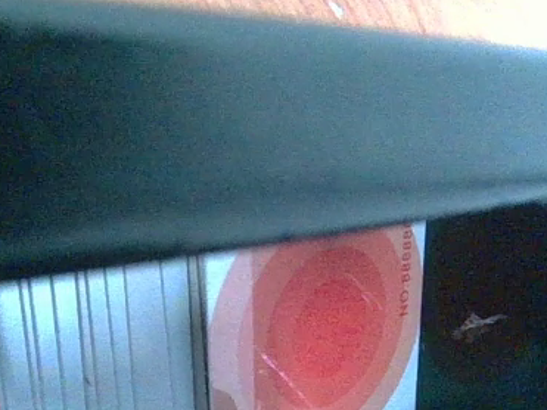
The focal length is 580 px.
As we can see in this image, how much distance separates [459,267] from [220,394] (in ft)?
0.20

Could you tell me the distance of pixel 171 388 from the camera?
3.99 inches

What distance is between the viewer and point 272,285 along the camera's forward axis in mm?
111

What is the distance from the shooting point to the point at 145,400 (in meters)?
0.10

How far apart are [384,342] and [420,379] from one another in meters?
0.02

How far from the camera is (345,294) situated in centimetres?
12.2

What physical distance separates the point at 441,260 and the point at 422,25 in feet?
0.19

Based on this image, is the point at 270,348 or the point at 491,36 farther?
the point at 491,36

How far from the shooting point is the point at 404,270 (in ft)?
0.43

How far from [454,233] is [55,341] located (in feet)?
0.28

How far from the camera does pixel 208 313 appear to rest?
10.4 cm

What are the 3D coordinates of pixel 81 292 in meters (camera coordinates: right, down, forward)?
(-0.031, 0.014, 0.091)

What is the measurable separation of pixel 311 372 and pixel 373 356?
1.8 centimetres

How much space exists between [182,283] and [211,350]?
0.047 ft

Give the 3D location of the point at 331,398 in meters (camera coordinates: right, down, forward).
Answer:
(0.012, 0.042, 0.123)

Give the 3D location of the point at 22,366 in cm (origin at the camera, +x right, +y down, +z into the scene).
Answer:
(-4.0, 2.5, 8.7)

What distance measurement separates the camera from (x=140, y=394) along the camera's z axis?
98 millimetres

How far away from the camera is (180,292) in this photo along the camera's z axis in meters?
0.10

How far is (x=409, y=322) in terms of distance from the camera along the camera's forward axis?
0.441 ft
